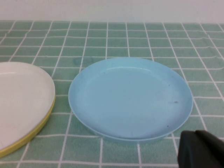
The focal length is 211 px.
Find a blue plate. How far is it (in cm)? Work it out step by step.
Location: (130, 97)
Endpoints: (68, 93), (192, 105)
Apparent size = √((192 - 68)² + (105 - 93)²) = 125 px
Physical size ≈ 18.8 cm
Distance from the camera = focal length · physical size / apparent size = 211 · 18.8 / 125 = 31.7 cm
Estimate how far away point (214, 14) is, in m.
0.518
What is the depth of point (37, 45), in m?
0.456
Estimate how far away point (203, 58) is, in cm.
42.6
